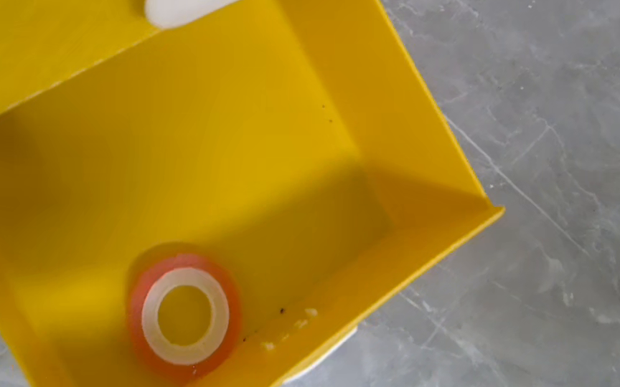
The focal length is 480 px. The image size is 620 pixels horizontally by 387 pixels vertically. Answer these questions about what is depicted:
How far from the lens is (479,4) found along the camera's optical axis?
33.2 centimetres

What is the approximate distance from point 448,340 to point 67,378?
7.69 inches

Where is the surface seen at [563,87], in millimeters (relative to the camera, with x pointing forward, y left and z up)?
(348, -150, 59)

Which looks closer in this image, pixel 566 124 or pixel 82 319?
pixel 82 319

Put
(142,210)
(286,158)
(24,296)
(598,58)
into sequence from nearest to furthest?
(24,296) < (142,210) < (286,158) < (598,58)

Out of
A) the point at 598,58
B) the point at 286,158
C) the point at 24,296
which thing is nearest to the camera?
the point at 24,296

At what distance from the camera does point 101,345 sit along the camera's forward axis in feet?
0.64

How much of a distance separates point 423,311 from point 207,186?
13.1cm

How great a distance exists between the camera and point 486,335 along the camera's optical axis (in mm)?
286

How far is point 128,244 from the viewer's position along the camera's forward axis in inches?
8.18

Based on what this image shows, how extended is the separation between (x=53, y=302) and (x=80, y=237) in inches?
1.15

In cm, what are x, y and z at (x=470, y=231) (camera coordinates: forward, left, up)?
(21.1, -6.0, -1.5)

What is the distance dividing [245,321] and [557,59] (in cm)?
25.6

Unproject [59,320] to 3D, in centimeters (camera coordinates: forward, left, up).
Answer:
(18.8, 10.9, -5.2)

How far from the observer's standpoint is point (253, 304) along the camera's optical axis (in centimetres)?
23.0

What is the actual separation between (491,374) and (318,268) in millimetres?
113

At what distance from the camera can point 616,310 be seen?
1.080ft

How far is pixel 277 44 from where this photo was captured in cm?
26.3

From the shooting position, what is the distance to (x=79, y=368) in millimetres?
188

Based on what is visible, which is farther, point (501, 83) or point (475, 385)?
point (501, 83)

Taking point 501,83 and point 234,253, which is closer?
point 234,253

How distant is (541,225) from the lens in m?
0.32

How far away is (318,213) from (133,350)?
11.2 cm
